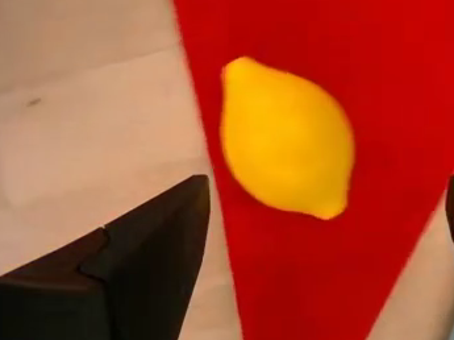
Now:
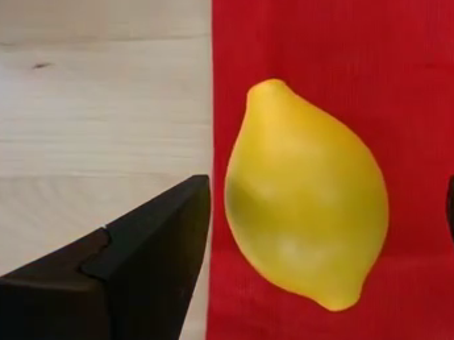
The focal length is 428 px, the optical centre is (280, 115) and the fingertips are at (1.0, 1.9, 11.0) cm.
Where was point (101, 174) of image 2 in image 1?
[111, 178]
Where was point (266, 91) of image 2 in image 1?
[238, 65]
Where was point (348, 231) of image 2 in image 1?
[325, 154]
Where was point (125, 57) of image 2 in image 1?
[107, 78]
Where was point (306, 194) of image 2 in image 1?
[286, 129]
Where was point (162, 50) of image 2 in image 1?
[139, 65]
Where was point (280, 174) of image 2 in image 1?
[263, 120]
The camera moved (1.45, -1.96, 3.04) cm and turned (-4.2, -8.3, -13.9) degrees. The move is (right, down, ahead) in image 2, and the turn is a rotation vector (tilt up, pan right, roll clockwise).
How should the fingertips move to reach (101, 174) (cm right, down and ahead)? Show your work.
Match in image 1: (111, 178)
Lens distortion: small
With the camera's turn undone = (111, 178) rotated by (4.2, 8.3, 13.9) degrees = (174, 111)
Disparity in x = 174 - 101 = 73 px
Pixels from centre = 174 - 280 = -106 px
Depth = (focal length · move right - pixels from centre · move ahead) / disparity = (428 · 1.45 - (-106) · 3.04) / 73 = (620.6 - (-322.24)) / 73 = 942.84 / 73 = 12.9 cm
Right of the camera = (x - centre x) · depth / focal length = (101 - 280) · 12.9 / 428 = -5.4 cm
Down from the camera = (y - centre y) · depth / focal length = (174 - 115) · 12.9 / 428 = 1.8 cm
From the fingertips = (right, down, depth) - fingertips = (-5.4, 1.8, 12.9) - (1.0, 1.9, 11.0) = (-6.4, -0.1, 1.9) cm
Would the fingertips close on that exact spot? no
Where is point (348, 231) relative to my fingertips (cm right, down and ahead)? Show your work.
Match in image 1: (325, 154)
Lens distortion: small
With the camera's turn undone = (325, 154) rotated by (4.2, 8.3, 13.9) degrees = (381, 141)
Disparity in y = 141 - 231 = -90 px
Pixels from centre = 141 - 115 = 26 px
Depth = (focal length · move down - pixels from centre · move ahead) / disparity = (428 · (-1.96) - 26 · 3.04) / (-90) = (-838.88 - 79.04) / (-90) = -917.92 / (-90) = 10.2 cm
Right of the camera = (x - centre x) · depth / focal length = (348 - 280) · 10.2 / 428 = 1.6 cm
Down from the camera = (y - centre y) · depth / focal length = (231 - 115) · 10.2 / 428 = 2.8 cm
From the fingertips = (right, down, depth) - fingertips = (1.6, 2.8, 10.2) - (1.0, 1.9, 11.0) = (0.6, 0.9, -0.8) cm
Would the fingertips close on that exact spot? yes
